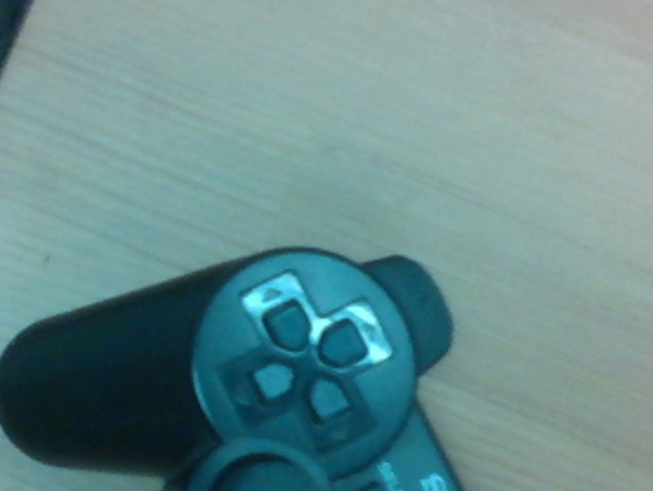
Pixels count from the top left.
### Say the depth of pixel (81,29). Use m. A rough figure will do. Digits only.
0.33

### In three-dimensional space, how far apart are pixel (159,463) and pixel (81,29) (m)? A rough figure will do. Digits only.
0.10

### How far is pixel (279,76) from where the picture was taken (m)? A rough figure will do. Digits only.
0.33

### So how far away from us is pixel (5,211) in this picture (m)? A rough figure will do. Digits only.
0.32

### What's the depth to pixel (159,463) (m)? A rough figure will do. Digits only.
0.28

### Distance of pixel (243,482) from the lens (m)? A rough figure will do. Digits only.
0.26

